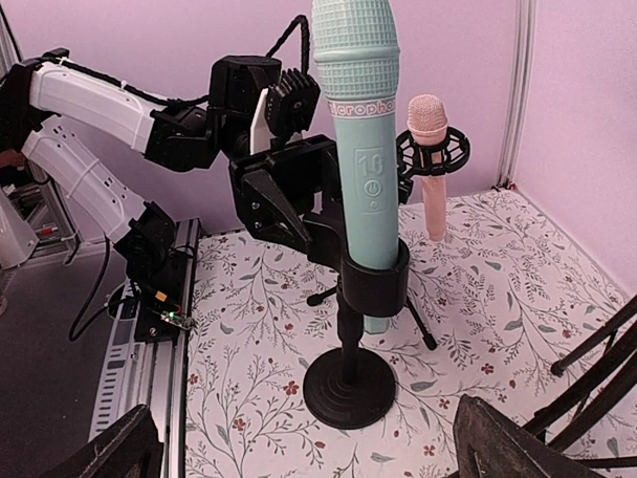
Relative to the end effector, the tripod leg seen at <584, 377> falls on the right.
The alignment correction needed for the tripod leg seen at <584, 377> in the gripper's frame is 180 millimetres to the right and 63 millimetres down.
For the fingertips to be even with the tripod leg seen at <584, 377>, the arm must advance 53 millimetres.
